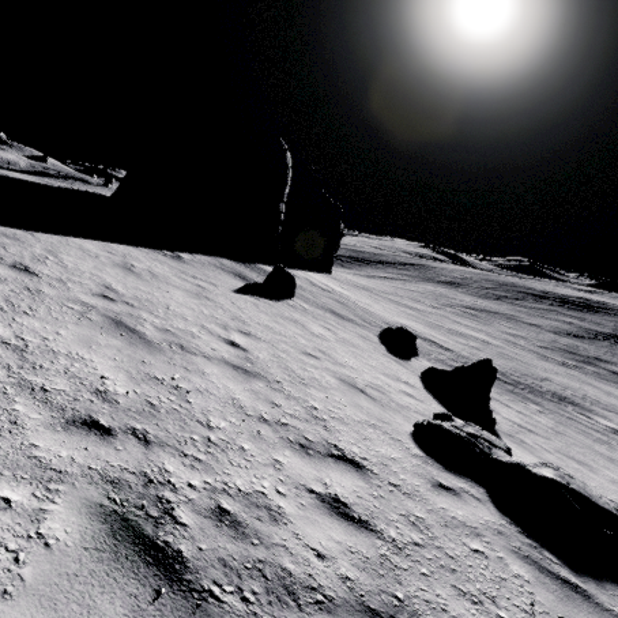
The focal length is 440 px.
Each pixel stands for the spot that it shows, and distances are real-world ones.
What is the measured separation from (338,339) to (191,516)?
30.4 ft

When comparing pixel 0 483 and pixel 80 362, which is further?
pixel 80 362

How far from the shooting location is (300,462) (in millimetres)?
4602

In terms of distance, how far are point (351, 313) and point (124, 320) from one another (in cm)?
1395

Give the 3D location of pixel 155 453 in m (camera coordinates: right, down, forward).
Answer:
(-1.33, 1.25, 3.62)

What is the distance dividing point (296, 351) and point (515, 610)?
5.70 m

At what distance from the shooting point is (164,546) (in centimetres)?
273

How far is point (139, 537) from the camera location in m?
2.71

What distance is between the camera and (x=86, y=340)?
5198 millimetres

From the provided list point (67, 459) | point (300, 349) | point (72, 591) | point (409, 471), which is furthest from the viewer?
point (300, 349)

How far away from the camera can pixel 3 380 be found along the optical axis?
365 cm

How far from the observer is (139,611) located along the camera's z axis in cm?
224

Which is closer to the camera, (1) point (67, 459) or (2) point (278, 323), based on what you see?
(1) point (67, 459)

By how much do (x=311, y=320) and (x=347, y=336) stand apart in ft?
4.02

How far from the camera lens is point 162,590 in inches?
94.7

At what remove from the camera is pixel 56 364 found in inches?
171

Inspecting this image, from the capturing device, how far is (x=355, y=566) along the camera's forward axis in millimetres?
3397

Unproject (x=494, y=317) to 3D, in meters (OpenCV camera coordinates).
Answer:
(16.69, 0.88, 41.85)

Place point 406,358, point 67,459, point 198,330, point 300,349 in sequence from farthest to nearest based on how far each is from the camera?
point 406,358, point 300,349, point 198,330, point 67,459

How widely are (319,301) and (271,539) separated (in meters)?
15.8

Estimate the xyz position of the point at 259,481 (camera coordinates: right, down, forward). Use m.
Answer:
(-0.47, 1.57, 3.93)

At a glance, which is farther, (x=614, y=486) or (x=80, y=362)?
(x=614, y=486)

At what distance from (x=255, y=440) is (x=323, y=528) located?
1260 mm
